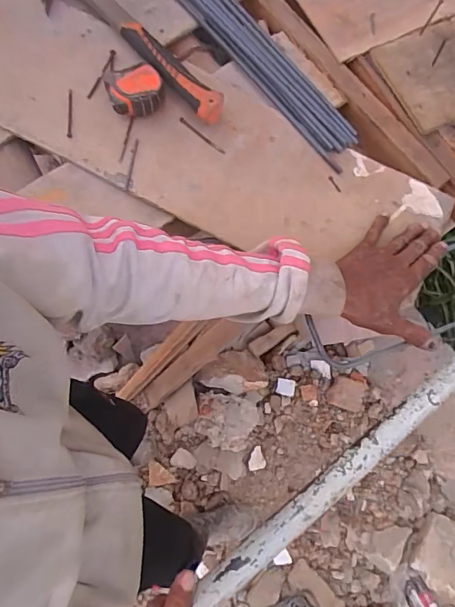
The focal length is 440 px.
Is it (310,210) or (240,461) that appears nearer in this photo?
(310,210)

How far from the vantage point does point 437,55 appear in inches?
24.30

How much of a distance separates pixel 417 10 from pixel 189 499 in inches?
51.40

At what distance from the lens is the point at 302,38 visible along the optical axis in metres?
0.63

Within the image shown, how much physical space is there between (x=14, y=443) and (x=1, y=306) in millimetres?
95

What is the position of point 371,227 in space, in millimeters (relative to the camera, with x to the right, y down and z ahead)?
(180, -95, 551)

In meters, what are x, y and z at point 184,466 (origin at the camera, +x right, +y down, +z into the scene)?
(-0.138, 0.518, 1.397)

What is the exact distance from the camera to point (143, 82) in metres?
0.55

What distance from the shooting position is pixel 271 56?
2.050ft

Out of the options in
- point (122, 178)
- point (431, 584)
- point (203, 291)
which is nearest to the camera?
point (203, 291)

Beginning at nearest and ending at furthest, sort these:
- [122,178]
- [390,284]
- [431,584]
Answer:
[390,284] → [122,178] → [431,584]

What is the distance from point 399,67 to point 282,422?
1.10 meters

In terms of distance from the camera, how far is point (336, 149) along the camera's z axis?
58.0cm

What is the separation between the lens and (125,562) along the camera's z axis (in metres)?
0.49

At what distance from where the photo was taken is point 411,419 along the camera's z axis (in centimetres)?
45.6

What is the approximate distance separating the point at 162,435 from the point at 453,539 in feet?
3.09

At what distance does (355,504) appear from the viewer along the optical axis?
139.1 centimetres

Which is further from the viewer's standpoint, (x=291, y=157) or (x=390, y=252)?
(x=291, y=157)

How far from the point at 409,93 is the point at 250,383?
0.94 meters

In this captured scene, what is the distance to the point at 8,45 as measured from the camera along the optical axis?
2.004ft

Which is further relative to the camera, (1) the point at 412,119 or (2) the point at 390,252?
(1) the point at 412,119

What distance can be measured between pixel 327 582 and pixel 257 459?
1.351ft

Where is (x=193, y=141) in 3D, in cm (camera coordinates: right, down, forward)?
(-4.5, -21.5, 58.1)
